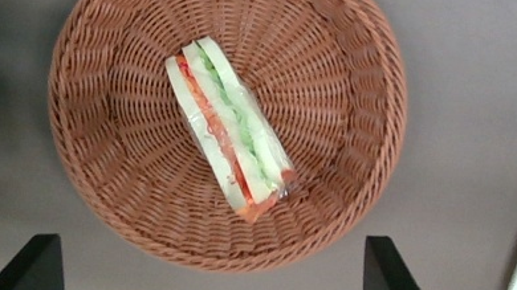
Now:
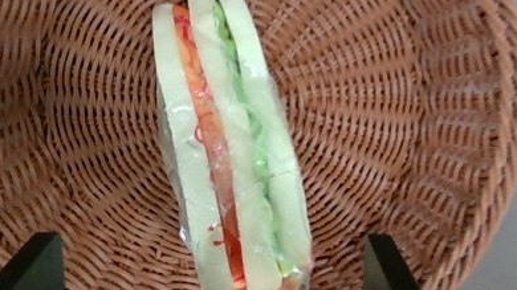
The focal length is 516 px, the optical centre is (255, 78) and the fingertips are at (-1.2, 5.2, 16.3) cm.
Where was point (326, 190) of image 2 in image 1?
[304, 135]
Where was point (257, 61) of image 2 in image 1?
[232, 78]
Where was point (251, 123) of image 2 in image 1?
[235, 115]
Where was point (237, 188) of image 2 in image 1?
[236, 152]
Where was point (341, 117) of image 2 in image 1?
[297, 90]
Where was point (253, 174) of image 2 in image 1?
[242, 143]
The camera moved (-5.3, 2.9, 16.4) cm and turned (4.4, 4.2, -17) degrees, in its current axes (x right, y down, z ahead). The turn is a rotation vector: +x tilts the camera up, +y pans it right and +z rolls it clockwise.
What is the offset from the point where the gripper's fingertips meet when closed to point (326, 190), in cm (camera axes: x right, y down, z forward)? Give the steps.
Match in image 1: (304, 135)
Lens distortion: small
Corrected for the turn = (304, 135) rotated by (-4.4, -4.2, 17) degrees = (242, 181)
Disparity in x = 242 - 326 = -84 px
Pixels from centre = 242 - 255 = -13 px
Depth = (focal length × move right - pixels from centre × move ahead) / disparity = (516 × (-5.3) - (-13) × 16.4) / (-84) = (-2734.8 - (-213.2)) / (-84) = -2521.6 / (-84) = 30.0 cm
Right of the camera = (x - centre x) × depth / focal length = (326 - 255) × 30.0 / 516 = 4.1 cm
Down from the camera = (y - centre y) × depth / focal length = (190 - 78) × 30.0 / 516 = 6.5 cm
Offset = (right, down, depth) - fingertips = (4.1, 6.5, 30.0) - (-1.2, 5.2, 16.3) = (5.3, 1.3, 13.7) cm
Between the fingers? no
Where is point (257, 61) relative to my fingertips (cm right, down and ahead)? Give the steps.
Match in image 1: (232, 78)
Lens distortion: small
Corrected for the turn = (232, 78) rotated by (-4.4, -4.2, 17) degrees = (189, 105)
Disparity in x = 189 - 257 = -68 px
Pixels from centre = 189 - 255 = -66 px
Depth = (focal length × move right - pixels from centre × move ahead) / disparity = (516 × (-5.3) - (-66) × 16.4) / (-68) = (-2734.8 - (-1082.4)) / (-68) = -1652.4 / (-68) = 24.3 cm
Right of the camera = (x - centre x) × depth / focal length = (257 - 255) × 24.3 / 516 = 0.1 cm
Down from the camera = (y - centre y) × depth / focal length = (61 - 78) × 24.3 / 516 = -0.8 cm
Offset = (right, down, depth) - fingertips = (0.1, -0.8, 24.3) - (-1.2, 5.2, 16.3) = (1.3, -6.0, 8.0) cm
Between the fingers? no
